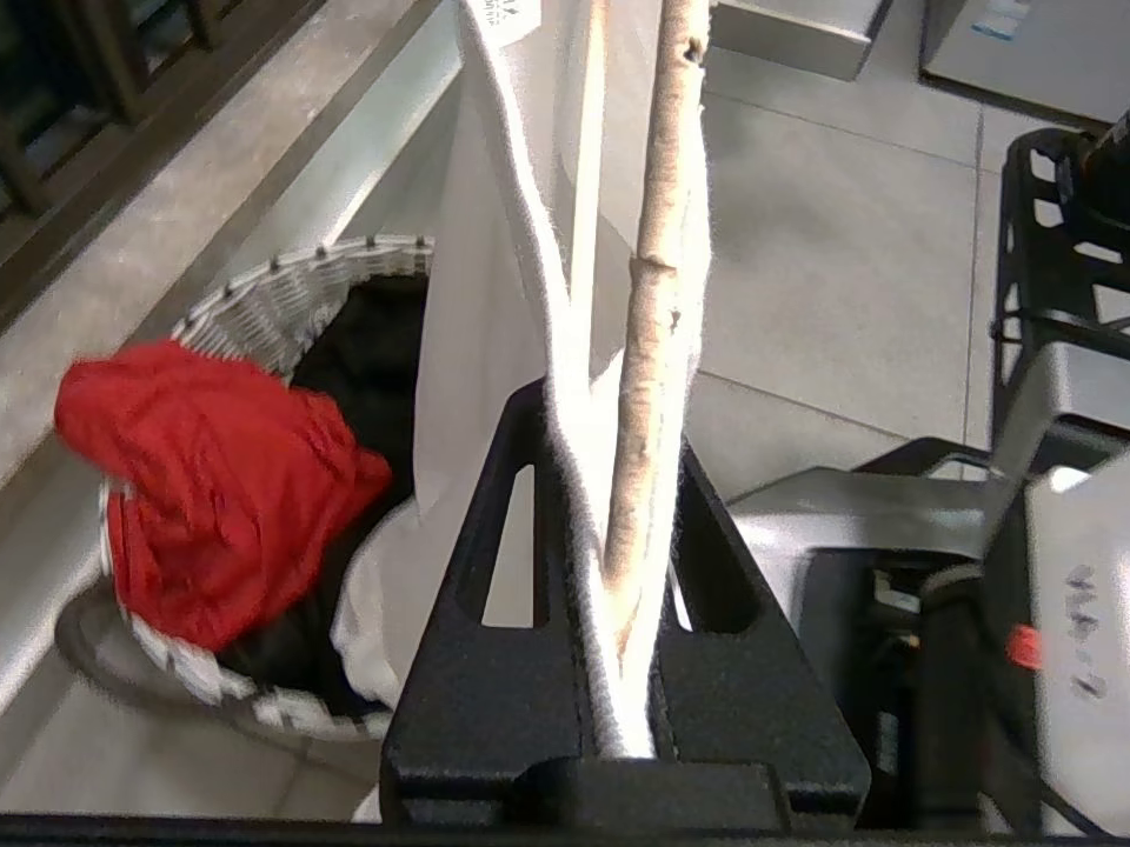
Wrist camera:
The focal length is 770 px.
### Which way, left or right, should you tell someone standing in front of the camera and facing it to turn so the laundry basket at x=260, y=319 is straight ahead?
right

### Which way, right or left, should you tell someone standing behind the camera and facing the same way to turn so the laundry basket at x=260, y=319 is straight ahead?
left

